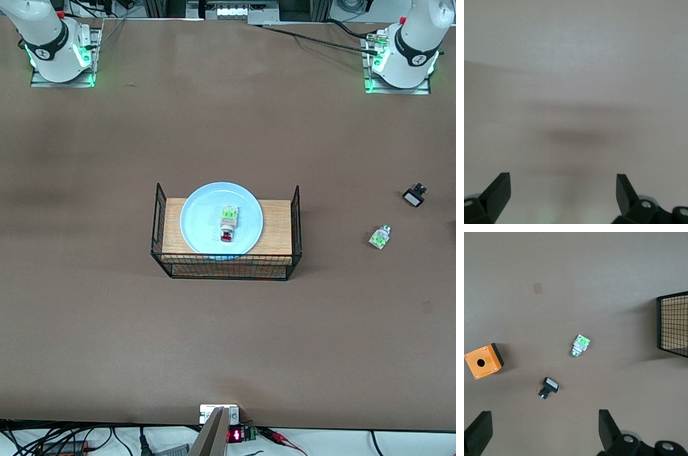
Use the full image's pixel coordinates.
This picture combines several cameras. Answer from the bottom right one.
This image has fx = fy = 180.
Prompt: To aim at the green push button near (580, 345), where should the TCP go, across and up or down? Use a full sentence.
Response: Along its own axes, the gripper should go toward the green push button near (580, 345) by 7.5 cm right and 3.2 cm up.

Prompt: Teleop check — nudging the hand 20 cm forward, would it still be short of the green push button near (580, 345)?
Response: Yes.

